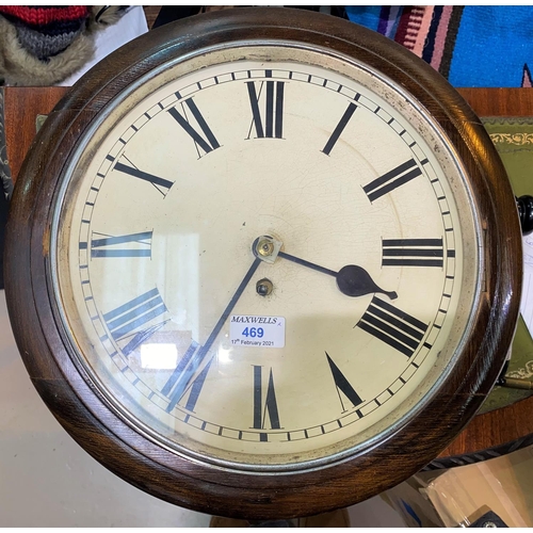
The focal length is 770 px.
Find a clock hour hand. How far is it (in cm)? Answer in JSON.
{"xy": [343, 277], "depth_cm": 57.3}
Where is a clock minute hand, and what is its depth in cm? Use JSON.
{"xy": [203, 351], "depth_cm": 57.1}
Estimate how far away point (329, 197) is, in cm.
57.7
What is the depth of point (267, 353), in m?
0.570
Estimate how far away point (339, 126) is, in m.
0.578
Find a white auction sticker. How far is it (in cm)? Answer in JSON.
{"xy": [257, 330], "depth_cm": 57.2}
